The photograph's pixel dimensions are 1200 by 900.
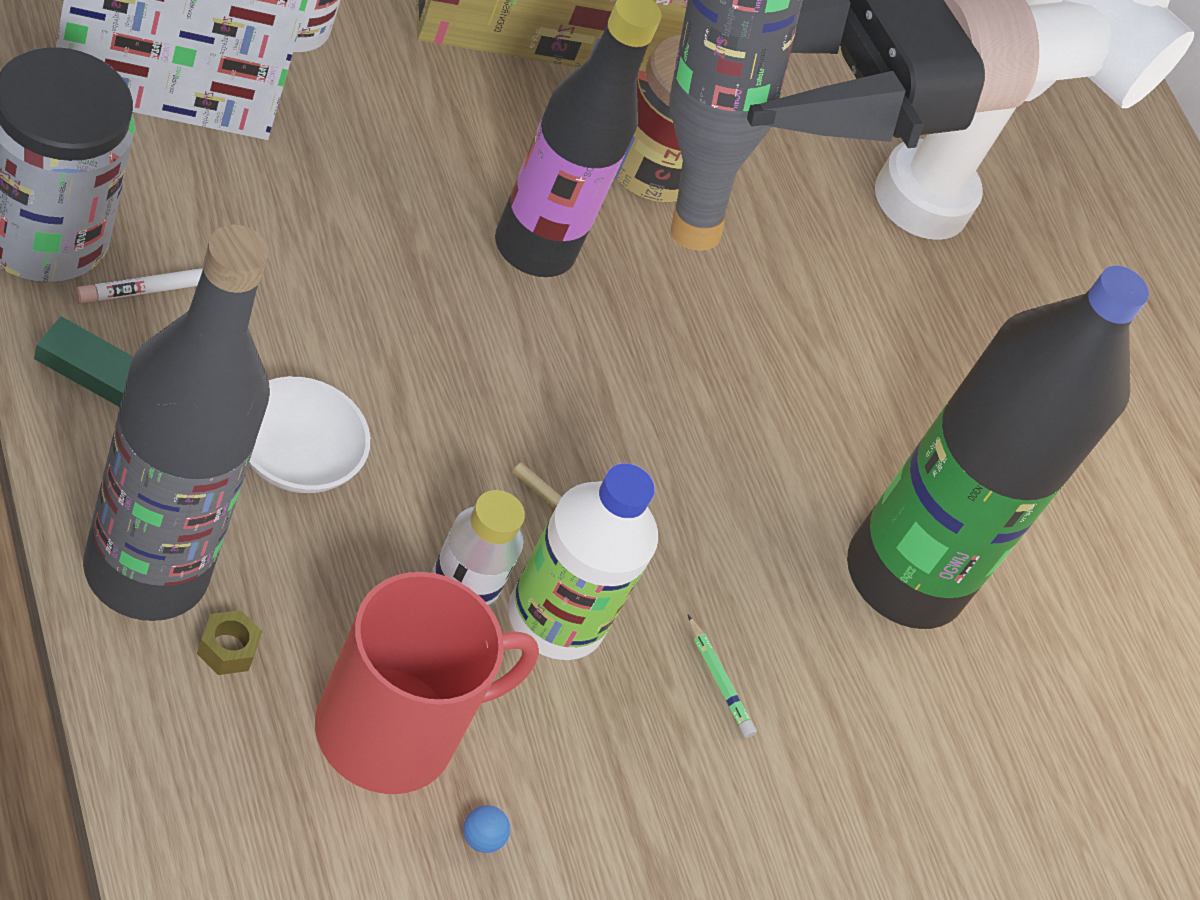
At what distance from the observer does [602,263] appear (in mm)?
1668

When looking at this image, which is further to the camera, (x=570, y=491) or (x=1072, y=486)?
(x=1072, y=486)

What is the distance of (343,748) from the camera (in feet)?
4.443

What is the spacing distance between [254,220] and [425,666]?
36.2 centimetres

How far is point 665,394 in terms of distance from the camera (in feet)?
5.300

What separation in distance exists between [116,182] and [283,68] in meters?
0.172

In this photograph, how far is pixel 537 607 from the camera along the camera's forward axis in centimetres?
143.6

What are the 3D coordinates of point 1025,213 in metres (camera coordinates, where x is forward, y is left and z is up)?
(1.833, -0.330, 0.183)

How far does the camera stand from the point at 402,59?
5.656ft

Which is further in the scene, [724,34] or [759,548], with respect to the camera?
[759,548]

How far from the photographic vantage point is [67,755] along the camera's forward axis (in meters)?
1.336

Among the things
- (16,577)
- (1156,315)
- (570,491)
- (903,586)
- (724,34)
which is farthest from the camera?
(16,577)

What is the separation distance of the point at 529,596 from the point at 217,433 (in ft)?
0.872

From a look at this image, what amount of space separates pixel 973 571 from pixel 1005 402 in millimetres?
156

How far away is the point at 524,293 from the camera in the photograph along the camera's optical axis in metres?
1.629

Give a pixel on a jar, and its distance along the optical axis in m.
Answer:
[60,161], 1.421 m

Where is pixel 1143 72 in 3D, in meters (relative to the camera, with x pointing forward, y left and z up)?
(1.344, -0.309, 0.214)

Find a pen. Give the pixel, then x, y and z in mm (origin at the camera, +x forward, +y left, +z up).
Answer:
(137,286), at (1519, 297, 105)

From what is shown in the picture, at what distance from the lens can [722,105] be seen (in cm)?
127.7
